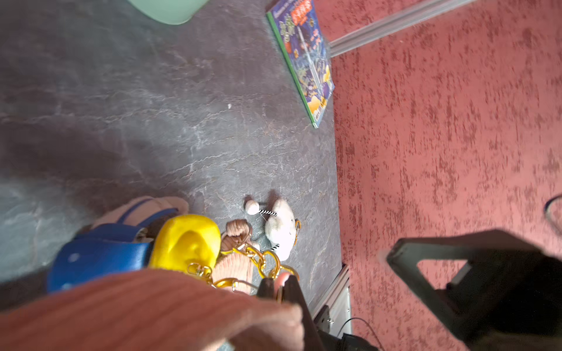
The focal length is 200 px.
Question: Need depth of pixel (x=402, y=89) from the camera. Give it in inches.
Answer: Close to 23.7 in.

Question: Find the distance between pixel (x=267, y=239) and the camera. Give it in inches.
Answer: Depth: 13.9 in.

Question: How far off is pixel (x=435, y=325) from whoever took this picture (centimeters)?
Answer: Roughly 57.5 cm.

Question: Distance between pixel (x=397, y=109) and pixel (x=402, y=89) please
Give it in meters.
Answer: About 0.055 m apart.

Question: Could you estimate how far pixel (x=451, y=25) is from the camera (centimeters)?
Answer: It's roughly 53.2 cm from the lens.

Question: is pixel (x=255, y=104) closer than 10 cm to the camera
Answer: no

